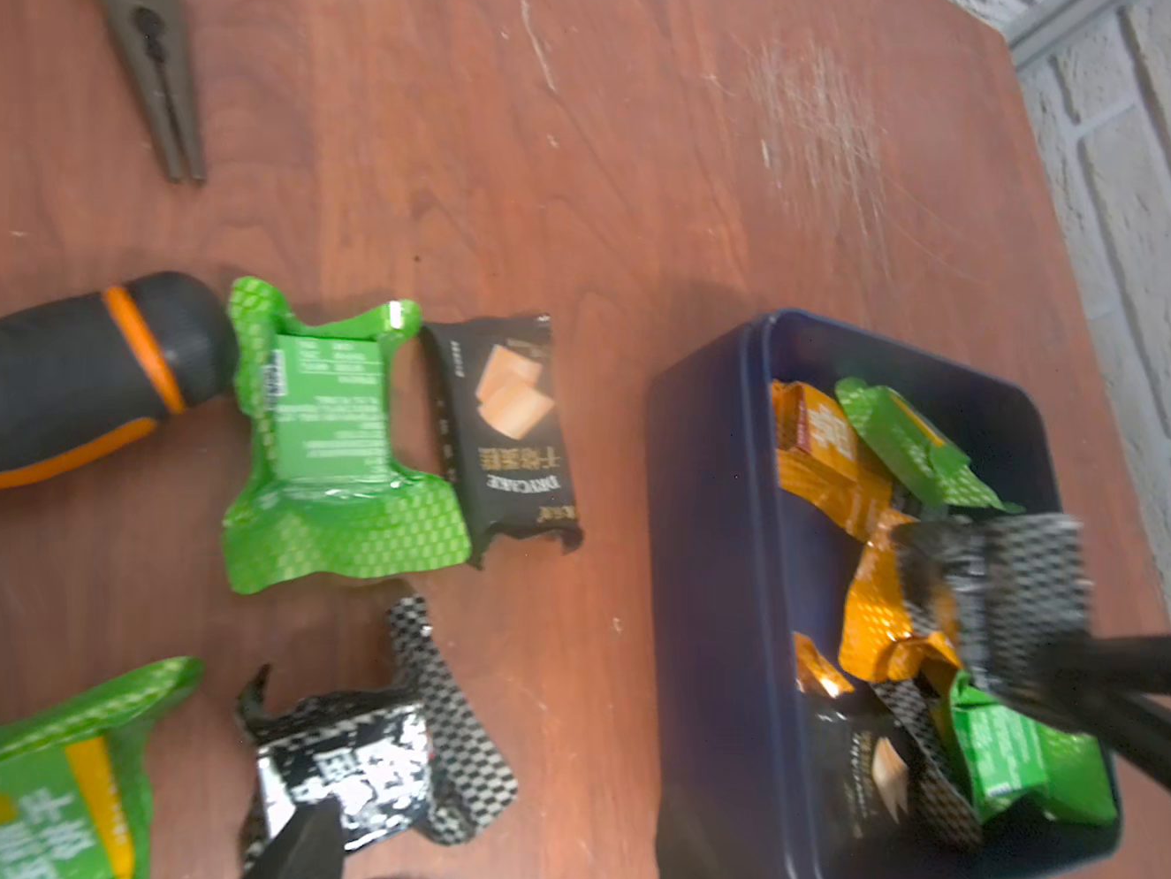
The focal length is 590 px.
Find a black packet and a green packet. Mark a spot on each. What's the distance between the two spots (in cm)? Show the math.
Black packet: pixel (491, 355), depth ≈ 20.7 cm
Green packet: pixel (338, 510), depth ≈ 16.7 cm
Difference in the image plane ≈ 6.4 cm
Depth difference = 20.7 - 16.7 = 4.0 cm
Distance = √(difference in the image plane² + depth difference²) = √(6.4² + 4.0²) = 7.5 cm
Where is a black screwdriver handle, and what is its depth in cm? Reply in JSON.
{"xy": [61, 381], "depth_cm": 13.2}
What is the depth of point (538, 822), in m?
0.193
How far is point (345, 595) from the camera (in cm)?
18.1
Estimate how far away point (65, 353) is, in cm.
13.3
